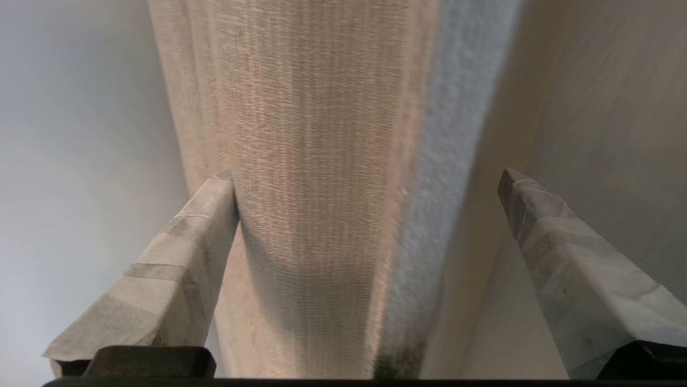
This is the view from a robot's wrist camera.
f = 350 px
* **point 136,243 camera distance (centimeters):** 52
